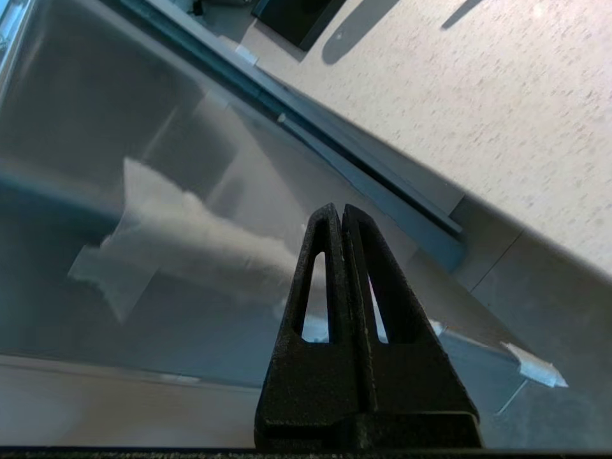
Depth of point (476, 271) from the viewer?
(A) 467 mm
(B) 1212 mm
(C) 752 mm
(B)

Please compute the straight-line distance between point (319, 25) and point (476, 271).
(A) 1354 mm
(B) 866 mm
(B)

Figure out the depth difference between point (572, 343) and the closer point (563, 50)
(A) 629 mm
(B) 1275 mm
(C) 2585 mm
(D) 310 mm
(A)

Who's closer to the camera, point (319, 25) or point (568, 435)?
(A) point (568, 435)
(B) point (319, 25)
(B)

Is point (325, 44) at less than 1000 mm from the camera?
(A) Yes
(B) No
(A)

Estimate how far from the lens point (283, 37) is.
(A) 692 mm
(B) 1437 mm
(C) 333 mm
(D) 2983 mm
(A)

Could you tell me how far apart point (563, 50) and point (283, 37) really are?
(A) 457 mm
(B) 288 mm
(C) 726 mm
(D) 181 mm
(A)

